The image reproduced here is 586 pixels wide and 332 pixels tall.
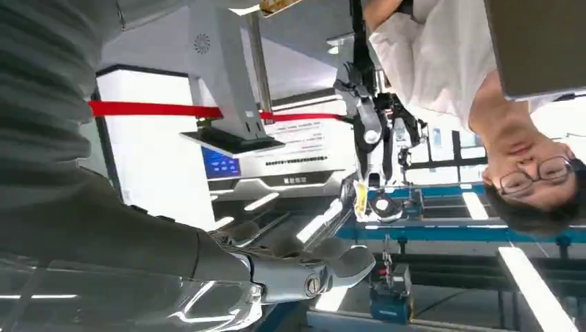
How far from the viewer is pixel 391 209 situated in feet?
7.340

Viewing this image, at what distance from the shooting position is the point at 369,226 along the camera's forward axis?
495.3 cm

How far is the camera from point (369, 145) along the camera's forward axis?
6.200 ft

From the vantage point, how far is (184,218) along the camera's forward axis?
3713mm

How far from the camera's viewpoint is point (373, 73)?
197.3 centimetres

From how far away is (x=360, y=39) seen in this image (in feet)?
6.511

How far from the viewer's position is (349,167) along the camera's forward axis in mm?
8216

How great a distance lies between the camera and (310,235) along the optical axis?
496.8 centimetres

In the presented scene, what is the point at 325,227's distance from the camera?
5242mm
